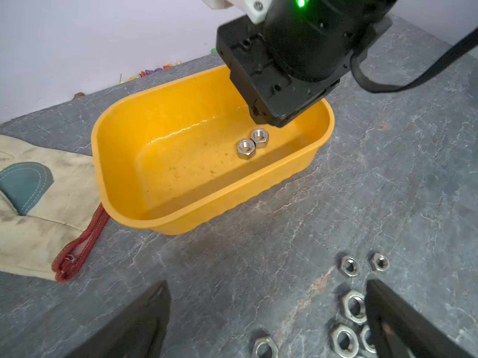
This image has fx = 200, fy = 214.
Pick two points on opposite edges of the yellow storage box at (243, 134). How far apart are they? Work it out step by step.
Real size ≈ 24.4 cm
Opposite edges: (97, 183), (329, 106)
Size in the image = √((329 - 97)² + (183 - 106)²) = 244 px
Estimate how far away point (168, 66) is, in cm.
40.2
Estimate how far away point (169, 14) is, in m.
0.35
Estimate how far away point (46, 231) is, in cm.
21.1
